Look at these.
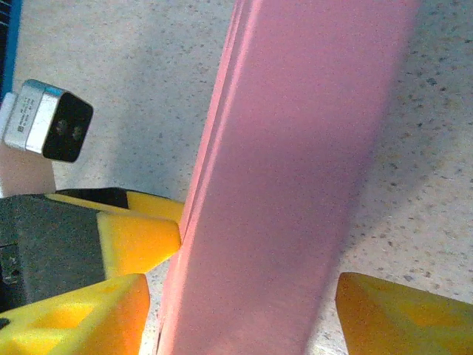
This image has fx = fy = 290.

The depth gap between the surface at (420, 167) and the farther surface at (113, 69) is 170 mm.
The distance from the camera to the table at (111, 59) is 338 mm.
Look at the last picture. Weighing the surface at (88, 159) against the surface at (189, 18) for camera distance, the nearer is the surface at (189, 18).
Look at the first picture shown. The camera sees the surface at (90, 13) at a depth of 372 mm.
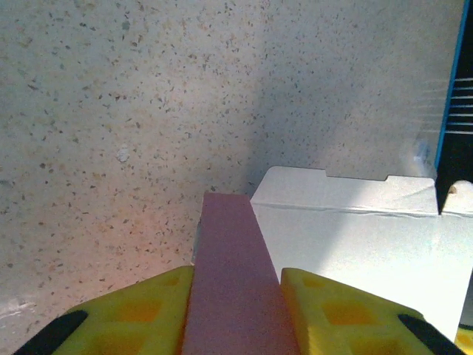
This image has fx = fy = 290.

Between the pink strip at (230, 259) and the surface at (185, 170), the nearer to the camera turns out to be the pink strip at (230, 259).
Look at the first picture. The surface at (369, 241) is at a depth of 177 mm.
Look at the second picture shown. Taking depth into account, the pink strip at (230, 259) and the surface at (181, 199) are 115 mm apart.
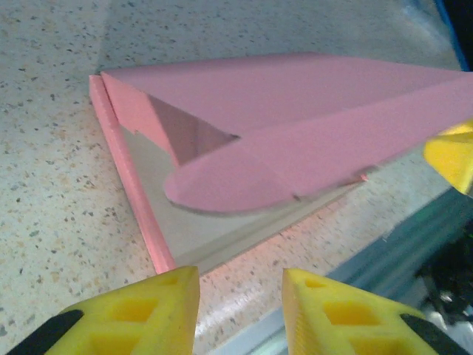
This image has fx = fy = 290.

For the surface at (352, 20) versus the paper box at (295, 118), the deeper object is the surface at (352, 20).
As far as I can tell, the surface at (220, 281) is 201 mm from the camera.
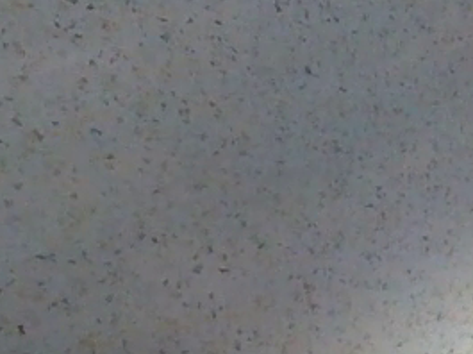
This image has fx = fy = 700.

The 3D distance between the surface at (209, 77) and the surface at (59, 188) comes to 82 mm.
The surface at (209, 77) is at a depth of 294 mm.
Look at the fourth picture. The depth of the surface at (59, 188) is 249 mm.
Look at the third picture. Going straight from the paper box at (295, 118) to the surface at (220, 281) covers 145 mm.
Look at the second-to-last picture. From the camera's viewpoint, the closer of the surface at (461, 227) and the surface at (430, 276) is the surface at (430, 276).
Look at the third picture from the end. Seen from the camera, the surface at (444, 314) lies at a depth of 199 mm.
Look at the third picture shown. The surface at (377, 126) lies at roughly 94 mm from the camera.
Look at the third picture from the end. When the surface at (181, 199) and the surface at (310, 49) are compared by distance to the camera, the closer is the surface at (181, 199).
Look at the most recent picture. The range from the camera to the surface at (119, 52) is 274 mm.
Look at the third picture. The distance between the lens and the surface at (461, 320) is 318 mm.
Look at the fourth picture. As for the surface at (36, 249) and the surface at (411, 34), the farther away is the surface at (411, 34).
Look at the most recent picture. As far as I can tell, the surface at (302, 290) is 295 mm from the camera.
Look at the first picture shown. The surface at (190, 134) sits 263 mm from the camera.
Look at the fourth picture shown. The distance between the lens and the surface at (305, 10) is 332 mm.
